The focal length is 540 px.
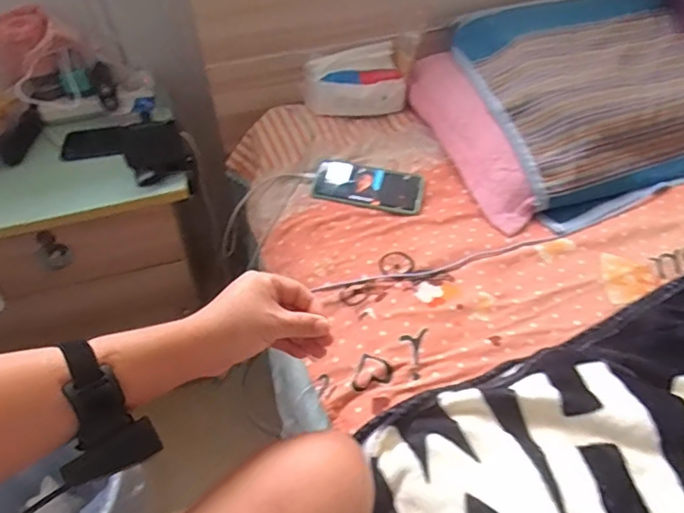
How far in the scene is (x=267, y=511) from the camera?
420mm

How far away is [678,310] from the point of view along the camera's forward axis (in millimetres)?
618

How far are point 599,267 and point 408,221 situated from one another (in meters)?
0.257

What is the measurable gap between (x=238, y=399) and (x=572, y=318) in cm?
71.2

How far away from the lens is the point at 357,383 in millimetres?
609

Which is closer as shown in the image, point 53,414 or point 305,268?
point 53,414

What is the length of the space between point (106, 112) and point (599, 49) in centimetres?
81.0

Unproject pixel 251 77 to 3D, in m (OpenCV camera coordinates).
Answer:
(-0.155, -0.308, 0.927)

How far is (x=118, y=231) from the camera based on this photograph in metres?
0.788

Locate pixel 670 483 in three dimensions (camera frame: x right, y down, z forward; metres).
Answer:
(0.286, 0.198, 0.471)

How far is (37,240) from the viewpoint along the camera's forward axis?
29.42 inches

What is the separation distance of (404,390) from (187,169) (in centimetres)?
46.7

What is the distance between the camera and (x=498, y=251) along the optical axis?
2.386ft

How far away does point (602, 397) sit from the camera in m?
0.517

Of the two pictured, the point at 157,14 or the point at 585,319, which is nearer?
the point at 585,319

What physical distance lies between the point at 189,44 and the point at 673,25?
0.826m

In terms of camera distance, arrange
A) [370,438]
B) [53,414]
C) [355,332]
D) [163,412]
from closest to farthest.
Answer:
[53,414] → [370,438] → [355,332] → [163,412]

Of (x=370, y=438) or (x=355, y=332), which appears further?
(x=355, y=332)

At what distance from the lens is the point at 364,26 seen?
3.190 ft

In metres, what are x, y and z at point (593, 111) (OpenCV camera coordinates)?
(0.372, -0.214, 0.800)

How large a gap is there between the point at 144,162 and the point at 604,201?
66.4cm

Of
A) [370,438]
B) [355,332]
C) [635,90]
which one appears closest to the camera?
[370,438]

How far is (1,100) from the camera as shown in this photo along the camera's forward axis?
0.825 metres
